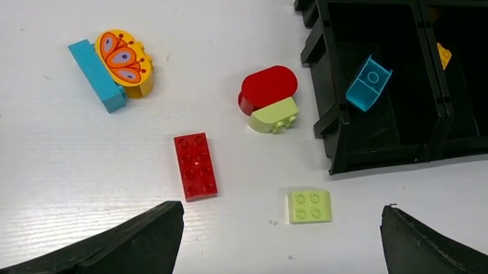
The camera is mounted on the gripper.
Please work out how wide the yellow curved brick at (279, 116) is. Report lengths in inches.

It measures about 1.1 in.

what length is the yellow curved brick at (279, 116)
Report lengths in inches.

It's about 2.0 in long.

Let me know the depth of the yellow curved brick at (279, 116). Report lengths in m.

0.381 m or so.

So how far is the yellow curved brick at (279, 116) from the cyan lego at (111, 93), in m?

Around 0.162 m, point to point.

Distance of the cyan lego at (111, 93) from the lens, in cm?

34.2 cm.

